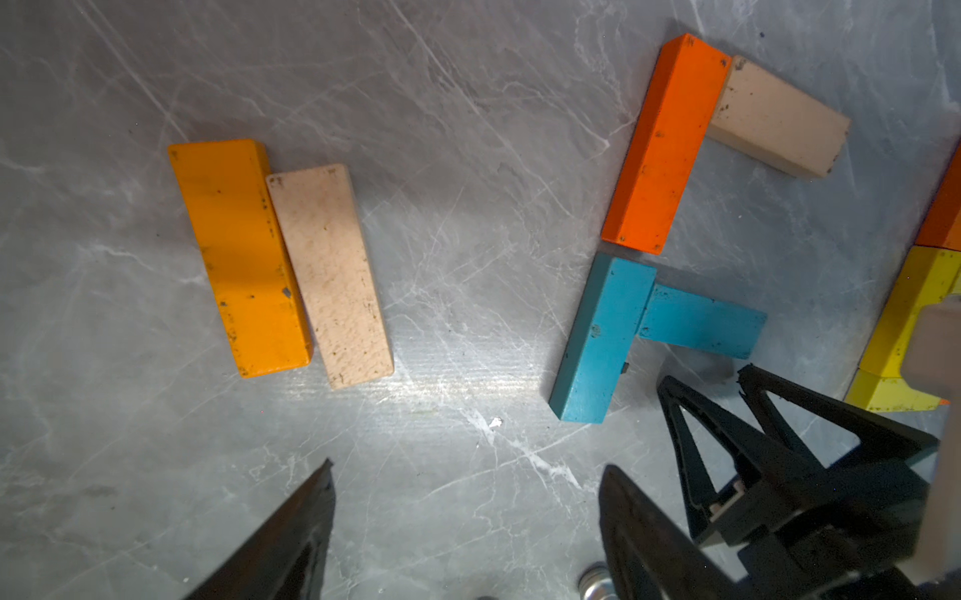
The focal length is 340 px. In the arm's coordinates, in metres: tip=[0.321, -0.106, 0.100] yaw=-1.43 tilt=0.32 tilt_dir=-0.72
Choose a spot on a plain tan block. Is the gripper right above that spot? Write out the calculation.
Plain tan block: pixel (312, 194)
Spot straight below the gripper: (430, 353)
Gap right in the image: about -0.046 m
Gap up in the image: about 0.075 m
Image right, in the arm's axes = (cos(yaw), sin(yaw)) = (cos(-1.43), sin(-1.43)) = (0.140, -0.990)
Image up, in the arm's axes = (-sin(yaw), cos(yaw)) = (0.990, 0.140)
Move = gap right * image right + gap up * image up = -0.046 * (0.140, -0.990) + 0.075 * (0.990, 0.140) = (0.068, 0.056) m
Goal = tip + move = (0.321, -0.106) + (0.068, 0.056) = (0.389, -0.050) m
Distance to move = sqrt(0.068^2 + 0.056^2) = 0.088 m
Lined up (within 0.02 m)? 0.088 >= 0.02, so no
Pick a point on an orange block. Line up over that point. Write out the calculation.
Orange block: pixel (692, 67)
Spot straight below the gripper: (430, 353)
Gap right in the image: about 0.120 m
Gap up in the image: about 0.127 m
Image right, in the arm's axes = (cos(yaw), sin(yaw)) = (cos(-1.43), sin(-1.43)) = (0.140, -0.990)
Image up, in the arm's axes = (-sin(yaw), cos(yaw)) = (0.990, 0.140)
Move = gap right * image right + gap up * image up = 0.120 * (0.140, -0.990) + 0.127 * (0.990, 0.140) = (0.143, -0.101) m
Goal = tip + move = (0.321, -0.106) + (0.143, -0.101) = (0.464, -0.207) m
Distance to move = sqrt(0.143^2 + (-0.101)^2) = 0.175 m
Lined up to begin with (within 0.02 m)? 0.175 >= 0.02, so no
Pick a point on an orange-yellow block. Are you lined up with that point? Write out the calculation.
Orange-yellow block: pixel (221, 171)
Spot straight below the gripper: (430, 353)
Gap right in the image: about -0.075 m
Gap up in the image: about 0.082 m
Image right, in the arm's axes = (cos(yaw), sin(yaw)) = (cos(-1.43), sin(-1.43)) = (0.140, -0.990)
Image up, in the arm's axes = (-sin(yaw), cos(yaw)) = (0.990, 0.140)
Move = gap right * image right + gap up * image up = -0.075 * (0.140, -0.990) + 0.082 * (0.990, 0.140) = (0.071, 0.086) m
Goal = tip + move = (0.321, -0.106) + (0.071, 0.086) = (0.392, -0.020) m
Distance to move = sqrt(0.071^2 + 0.086^2) = 0.112 m
Lined up (within 0.02 m)? 0.112 >= 0.02, so no
